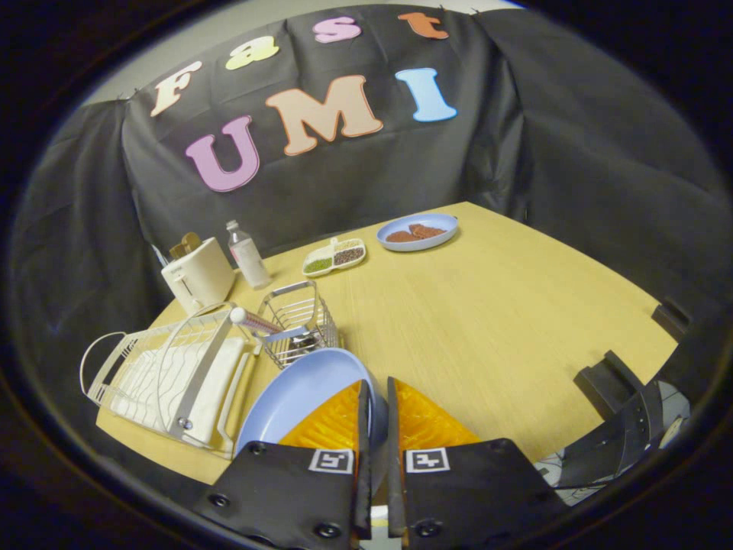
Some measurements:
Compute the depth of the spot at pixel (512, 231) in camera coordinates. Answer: 0.55 metres
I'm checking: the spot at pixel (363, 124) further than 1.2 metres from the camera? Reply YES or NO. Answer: NO
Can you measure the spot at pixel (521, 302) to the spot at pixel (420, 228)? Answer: 0.38 metres
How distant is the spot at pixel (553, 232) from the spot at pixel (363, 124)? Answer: 0.90 metres
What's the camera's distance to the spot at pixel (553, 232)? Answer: 0.83 metres
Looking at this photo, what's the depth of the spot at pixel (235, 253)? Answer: 0.56 metres
